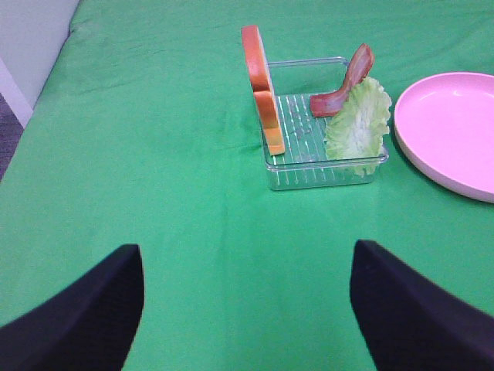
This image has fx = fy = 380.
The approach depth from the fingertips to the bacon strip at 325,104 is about 42.5 cm.
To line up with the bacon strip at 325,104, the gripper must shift right.
